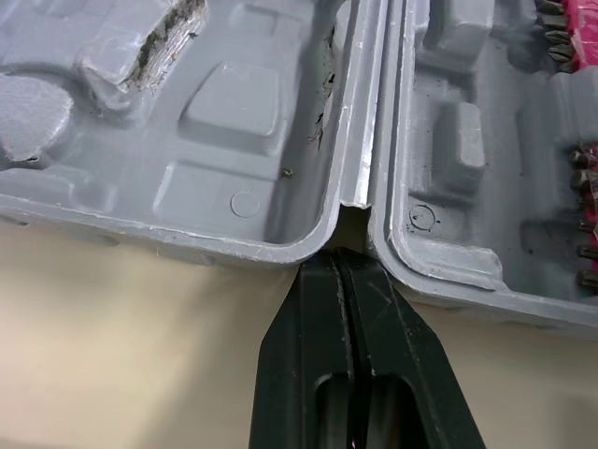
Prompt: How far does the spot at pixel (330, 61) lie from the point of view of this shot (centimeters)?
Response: 11.7 centimeters

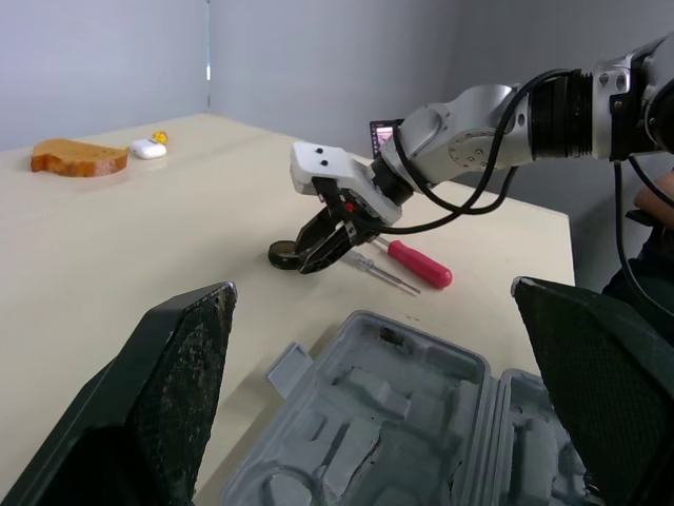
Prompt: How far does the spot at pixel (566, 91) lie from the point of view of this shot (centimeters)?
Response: 27.7 centimeters

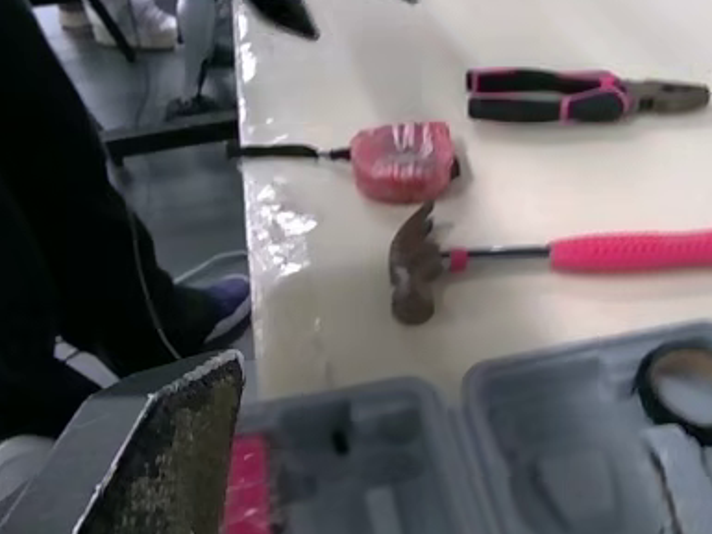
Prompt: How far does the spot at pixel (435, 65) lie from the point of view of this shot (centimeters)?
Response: 51.8 centimeters

